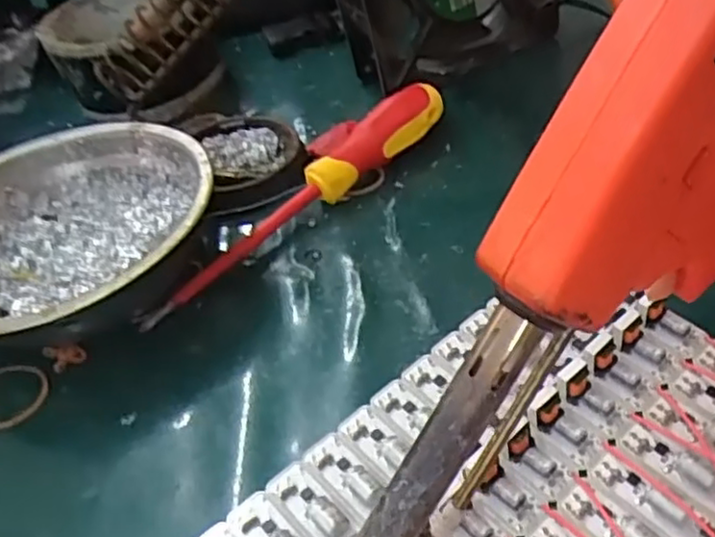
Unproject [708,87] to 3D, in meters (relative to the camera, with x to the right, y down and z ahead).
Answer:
(0.069, -0.036, 0.128)

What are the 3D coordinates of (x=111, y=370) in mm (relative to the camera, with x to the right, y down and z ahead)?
(-94, 41, 293)

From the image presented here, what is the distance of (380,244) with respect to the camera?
31.1cm

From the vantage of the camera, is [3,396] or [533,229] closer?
[533,229]

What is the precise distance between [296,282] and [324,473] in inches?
3.79

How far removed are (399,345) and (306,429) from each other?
4.8 cm

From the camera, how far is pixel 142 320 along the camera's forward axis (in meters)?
0.303

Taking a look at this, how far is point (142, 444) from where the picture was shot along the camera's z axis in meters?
0.264

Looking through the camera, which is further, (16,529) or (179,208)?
(179,208)

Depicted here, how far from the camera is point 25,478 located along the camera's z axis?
26.5cm

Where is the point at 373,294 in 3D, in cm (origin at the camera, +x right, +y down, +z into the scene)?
(0.8, 1.1, 29.2)

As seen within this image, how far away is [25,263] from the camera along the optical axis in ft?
1.119

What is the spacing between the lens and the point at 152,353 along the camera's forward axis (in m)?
0.297

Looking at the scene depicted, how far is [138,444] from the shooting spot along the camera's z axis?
10.41 inches

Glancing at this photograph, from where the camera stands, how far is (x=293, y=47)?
45.9 cm

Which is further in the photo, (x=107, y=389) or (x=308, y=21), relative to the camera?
(x=308, y=21)

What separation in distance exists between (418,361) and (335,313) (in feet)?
0.156

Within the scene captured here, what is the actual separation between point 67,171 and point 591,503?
0.286 meters

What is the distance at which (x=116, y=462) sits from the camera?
261mm

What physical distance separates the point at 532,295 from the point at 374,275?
165 mm

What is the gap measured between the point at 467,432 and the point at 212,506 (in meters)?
0.116

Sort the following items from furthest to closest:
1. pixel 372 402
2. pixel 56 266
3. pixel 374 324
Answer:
pixel 56 266 > pixel 374 324 > pixel 372 402

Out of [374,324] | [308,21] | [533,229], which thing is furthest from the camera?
[308,21]
